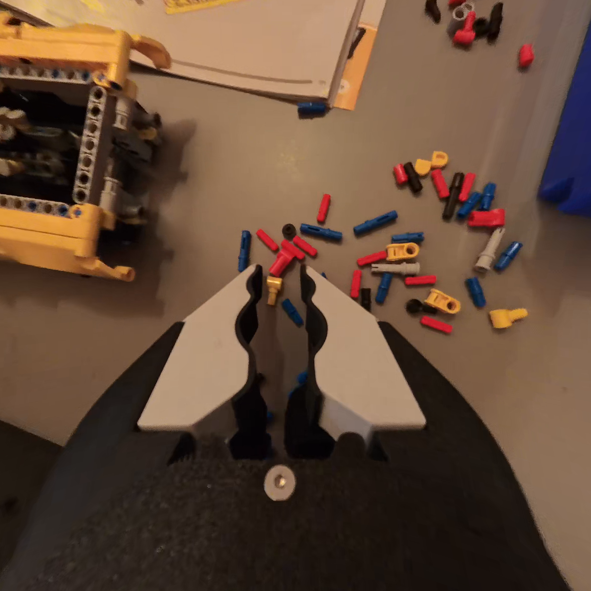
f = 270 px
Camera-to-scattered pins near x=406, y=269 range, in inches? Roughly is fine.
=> roughly 6 in
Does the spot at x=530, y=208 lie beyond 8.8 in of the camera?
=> no
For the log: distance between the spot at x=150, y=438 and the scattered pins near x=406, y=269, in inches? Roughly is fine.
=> roughly 5 in
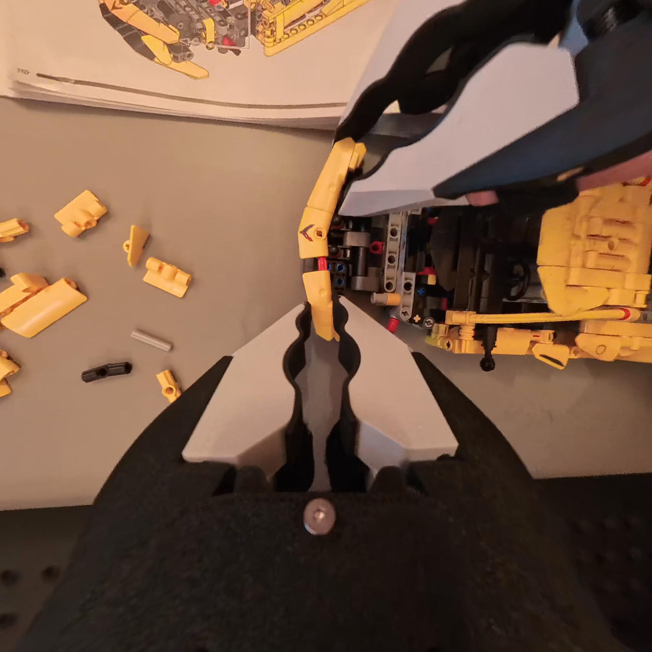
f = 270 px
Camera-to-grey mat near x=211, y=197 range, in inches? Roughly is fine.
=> roughly 7 in
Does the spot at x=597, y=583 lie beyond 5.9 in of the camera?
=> yes
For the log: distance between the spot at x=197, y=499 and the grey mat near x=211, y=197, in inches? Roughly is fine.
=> roughly 6 in
